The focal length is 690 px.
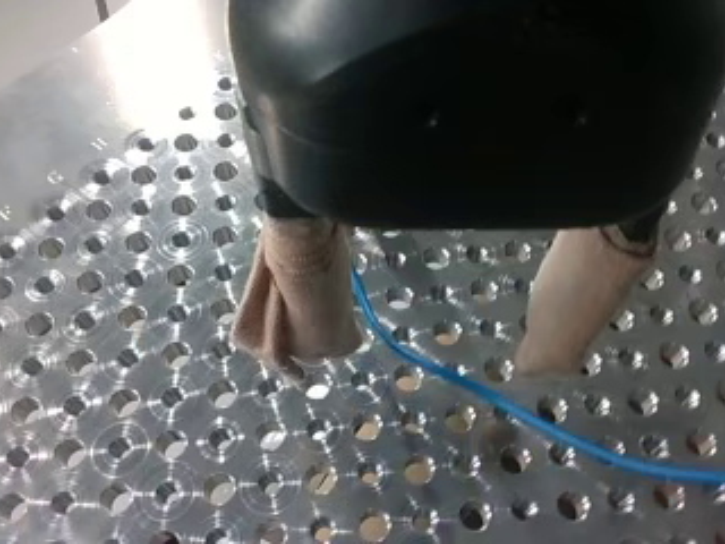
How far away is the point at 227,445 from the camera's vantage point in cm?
20.4

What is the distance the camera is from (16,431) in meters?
0.207

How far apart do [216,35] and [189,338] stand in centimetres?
13.6

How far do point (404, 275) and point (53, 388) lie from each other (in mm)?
114

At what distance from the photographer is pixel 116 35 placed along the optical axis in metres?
0.289

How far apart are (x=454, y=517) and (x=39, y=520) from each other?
114mm

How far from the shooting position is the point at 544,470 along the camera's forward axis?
197 millimetres

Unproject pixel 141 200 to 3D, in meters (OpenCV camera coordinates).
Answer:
(-0.077, -0.025, 0.248)

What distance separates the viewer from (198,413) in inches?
8.19

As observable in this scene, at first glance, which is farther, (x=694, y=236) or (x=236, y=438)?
(x=694, y=236)

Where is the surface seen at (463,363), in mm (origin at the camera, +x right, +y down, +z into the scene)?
(32, 29, 214)

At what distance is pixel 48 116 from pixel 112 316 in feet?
0.301

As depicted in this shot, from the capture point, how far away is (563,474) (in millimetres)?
196

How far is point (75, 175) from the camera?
254 mm

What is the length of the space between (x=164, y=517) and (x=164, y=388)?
38 mm

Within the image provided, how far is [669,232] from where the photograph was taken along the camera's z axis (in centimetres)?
23.8

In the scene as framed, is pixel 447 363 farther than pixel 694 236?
No

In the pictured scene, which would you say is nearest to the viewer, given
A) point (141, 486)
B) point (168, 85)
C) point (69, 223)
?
point (141, 486)

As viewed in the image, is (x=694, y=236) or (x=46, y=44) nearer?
(x=694, y=236)

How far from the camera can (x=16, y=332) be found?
222mm

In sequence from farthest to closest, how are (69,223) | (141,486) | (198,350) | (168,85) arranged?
(168,85) → (69,223) → (198,350) → (141,486)

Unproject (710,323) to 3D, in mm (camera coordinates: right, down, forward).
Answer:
(114, 17, 219)

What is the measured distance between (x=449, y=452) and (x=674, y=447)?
6.7cm
